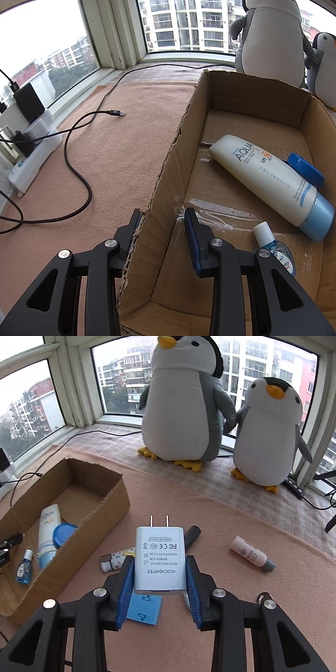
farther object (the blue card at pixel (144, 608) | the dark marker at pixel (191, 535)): The dark marker.
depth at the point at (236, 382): 298 millimetres.
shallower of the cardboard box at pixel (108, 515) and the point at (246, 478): The cardboard box at pixel (108, 515).
